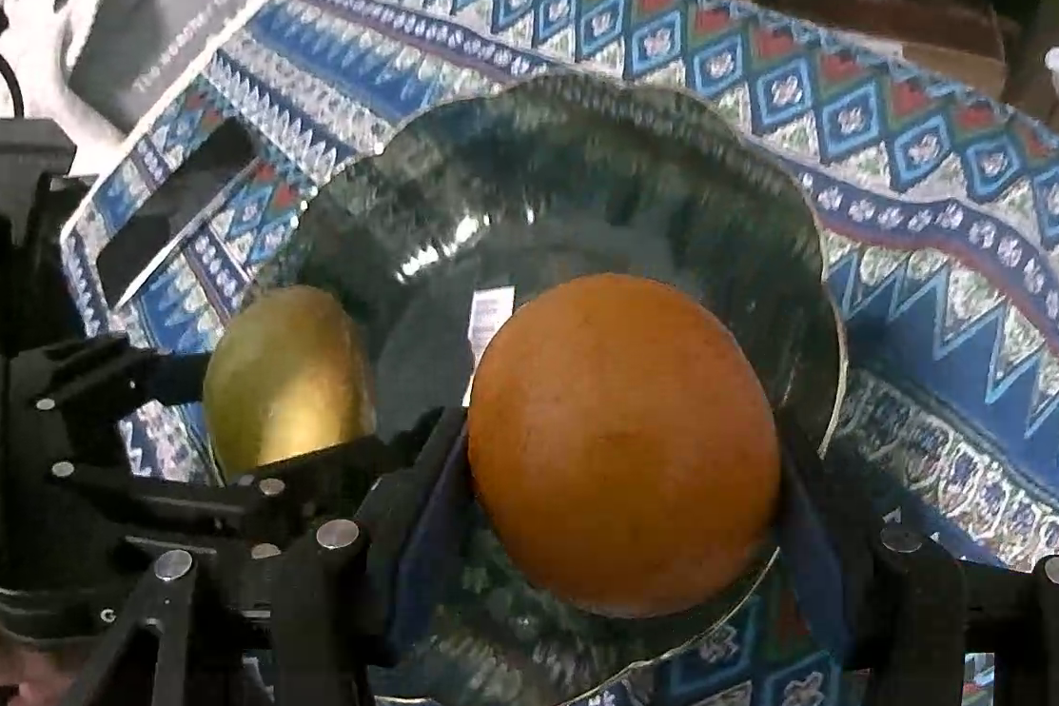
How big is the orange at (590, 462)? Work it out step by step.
True span ≈ 5.4 cm
Edges: (488, 514), (758, 379)
Apparent span = √((758 − 488)² + (514 − 379)²) = 302 px
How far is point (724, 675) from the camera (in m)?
0.145
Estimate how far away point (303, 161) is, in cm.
33.0
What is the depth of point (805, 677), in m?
0.145
